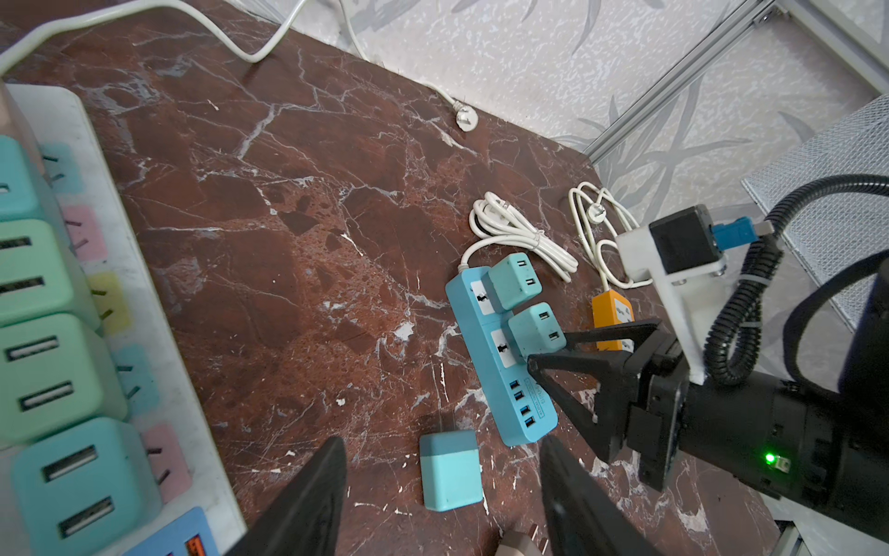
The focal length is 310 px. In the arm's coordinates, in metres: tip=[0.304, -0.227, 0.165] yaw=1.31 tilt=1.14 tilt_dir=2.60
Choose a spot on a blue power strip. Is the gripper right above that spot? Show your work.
Blue power strip: at (523, 410)
Going straight down, the gripper lands at: (318, 477)
Error right in the picture ≈ 0.162 m
Error up in the picture ≈ 0.053 m
Picture right, in the arm's axes = (cos(yaw), sin(yaw)) = (cos(1.31), sin(1.31)) = (0.258, 0.966)
Picture up, in the arm's axes = (-sin(yaw), cos(yaw)) = (-0.966, 0.258)
Move = error right · picture right + error up · picture up = 0.162 · (0.258, 0.966) + 0.053 · (-0.966, 0.258) = (-0.009, 0.170) m
Target = tip + move = (0.304, -0.227) + (-0.009, 0.170) = (0.295, -0.057) m
Length of the move = √((-0.009)² + 0.170²) = 0.170 m
Lined up (within 0.02 m)? 0.170 ≥ 0.02, so no
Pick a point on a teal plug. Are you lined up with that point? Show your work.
Teal plug: at (535, 329)
Going straight down, the gripper lands at: (318, 477)
Error right in the picture ≈ 0.141 m
Error up in the picture ≈ 0.104 m
Picture right, in the arm's axes = (cos(yaw), sin(yaw)) = (cos(1.31), sin(1.31)) = (0.258, 0.966)
Picture up, in the arm's axes = (-sin(yaw), cos(yaw)) = (-0.966, 0.258)
Move = error right · picture right + error up · picture up = 0.141 · (0.258, 0.966) + 0.104 · (-0.966, 0.258) = (-0.064, 0.163) m
Target = tip + move = (0.304, -0.227) + (-0.064, 0.163) = (0.240, -0.064) m
Length of the move = √((-0.064)² + 0.163²) = 0.175 m
Lined up (within 0.02 m)? 0.175 ≥ 0.02, so no
